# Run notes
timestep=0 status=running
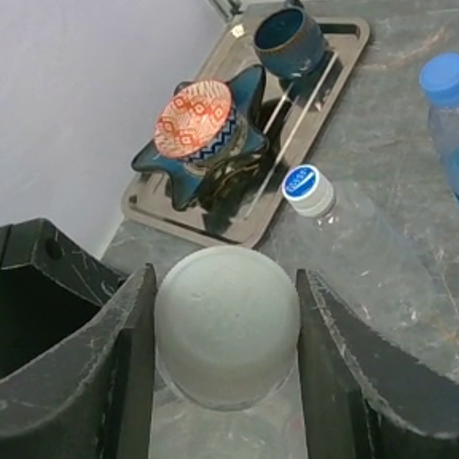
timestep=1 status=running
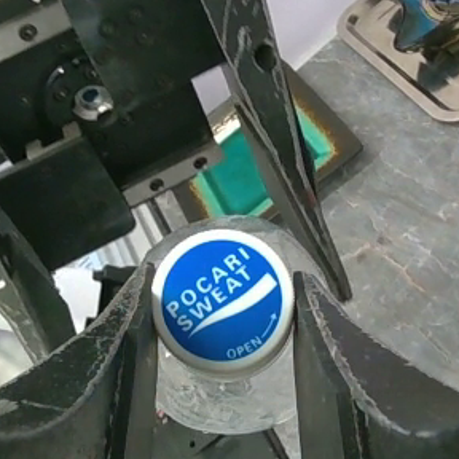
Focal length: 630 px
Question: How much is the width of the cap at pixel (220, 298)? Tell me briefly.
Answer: The real width of the cap at pixel (220, 298) is roughly 2.9 centimeters.

